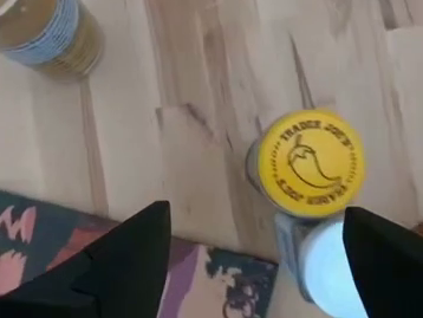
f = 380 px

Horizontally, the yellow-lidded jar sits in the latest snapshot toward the right.
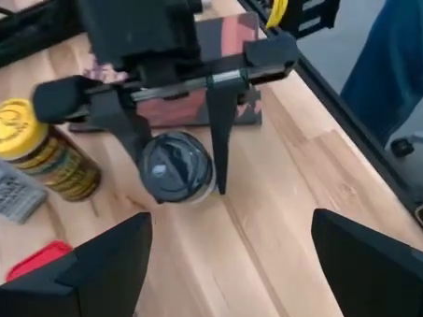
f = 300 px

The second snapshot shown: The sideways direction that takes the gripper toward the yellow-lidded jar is left.
